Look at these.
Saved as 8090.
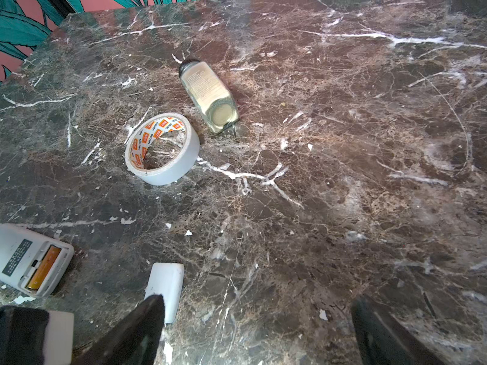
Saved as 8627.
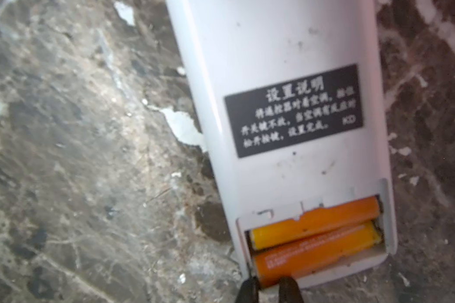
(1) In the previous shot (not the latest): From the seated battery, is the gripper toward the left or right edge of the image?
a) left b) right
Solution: b
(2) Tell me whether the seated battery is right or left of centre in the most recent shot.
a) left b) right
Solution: b
